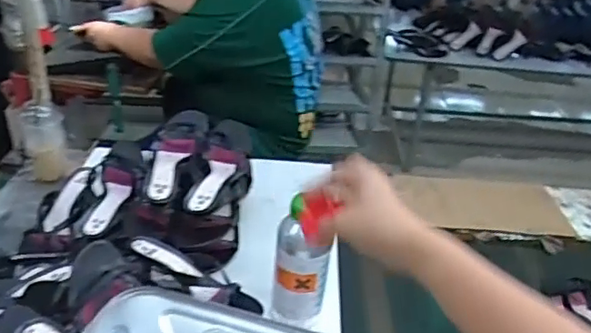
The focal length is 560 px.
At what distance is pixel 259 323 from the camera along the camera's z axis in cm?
46.6

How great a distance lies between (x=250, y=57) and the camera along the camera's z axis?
4.806 ft

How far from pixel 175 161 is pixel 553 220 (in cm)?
81.0

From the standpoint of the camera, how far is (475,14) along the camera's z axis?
244.5cm

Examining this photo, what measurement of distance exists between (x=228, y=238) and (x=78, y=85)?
89.4 cm

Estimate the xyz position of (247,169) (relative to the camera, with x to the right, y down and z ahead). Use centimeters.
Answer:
(-9.4, 0.6, 111.2)

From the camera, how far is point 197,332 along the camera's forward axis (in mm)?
453

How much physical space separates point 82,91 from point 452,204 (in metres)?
1.143

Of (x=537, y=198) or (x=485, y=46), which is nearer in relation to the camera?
(x=537, y=198)

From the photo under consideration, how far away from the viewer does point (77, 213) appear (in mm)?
1094

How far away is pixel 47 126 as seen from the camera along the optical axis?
1275 mm

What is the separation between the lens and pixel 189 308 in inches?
18.64

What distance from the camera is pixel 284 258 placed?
0.883 meters

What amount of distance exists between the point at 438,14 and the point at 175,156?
187.6cm

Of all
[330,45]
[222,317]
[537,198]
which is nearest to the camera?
[222,317]

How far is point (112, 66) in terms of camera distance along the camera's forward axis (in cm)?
158.0

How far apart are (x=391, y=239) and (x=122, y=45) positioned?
4.276ft

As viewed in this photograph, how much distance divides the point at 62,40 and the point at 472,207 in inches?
57.78

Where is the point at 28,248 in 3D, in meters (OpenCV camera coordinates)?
(-0.497, 0.153, 1.048)

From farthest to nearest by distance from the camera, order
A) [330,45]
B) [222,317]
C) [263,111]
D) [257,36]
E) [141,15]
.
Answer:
[330,45]
[141,15]
[263,111]
[257,36]
[222,317]

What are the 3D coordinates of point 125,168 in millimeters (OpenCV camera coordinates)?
(-352, 5, 1161)

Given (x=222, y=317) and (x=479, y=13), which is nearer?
(x=222, y=317)

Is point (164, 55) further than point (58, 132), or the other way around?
point (164, 55)
